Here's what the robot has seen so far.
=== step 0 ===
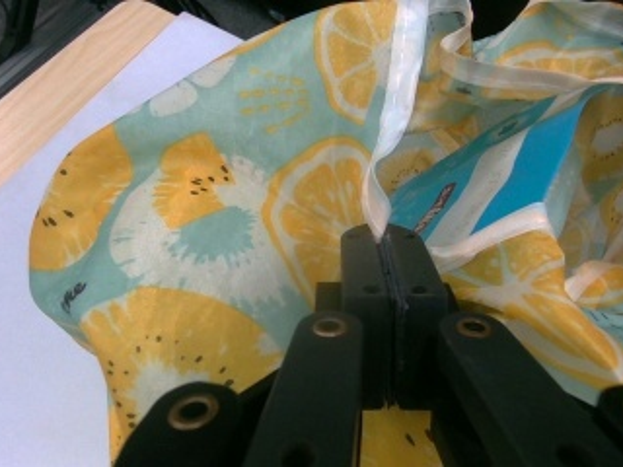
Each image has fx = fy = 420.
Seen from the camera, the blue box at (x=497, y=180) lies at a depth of 105 mm.
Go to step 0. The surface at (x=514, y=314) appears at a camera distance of 85 mm.
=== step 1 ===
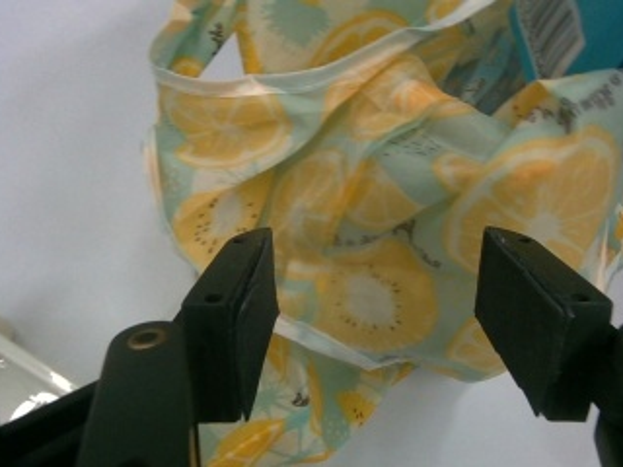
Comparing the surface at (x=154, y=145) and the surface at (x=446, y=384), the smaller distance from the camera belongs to the surface at (x=154, y=145).
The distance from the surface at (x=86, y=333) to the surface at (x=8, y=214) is 68 mm.
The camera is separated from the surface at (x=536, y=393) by 73 mm.
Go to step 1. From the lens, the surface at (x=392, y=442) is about 219 mm away.
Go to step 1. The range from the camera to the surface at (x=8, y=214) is 205 mm.
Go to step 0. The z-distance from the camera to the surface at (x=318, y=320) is 73 mm.
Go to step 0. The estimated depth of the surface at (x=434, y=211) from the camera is 123 mm.
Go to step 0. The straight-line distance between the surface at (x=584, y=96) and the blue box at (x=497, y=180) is 31 mm.
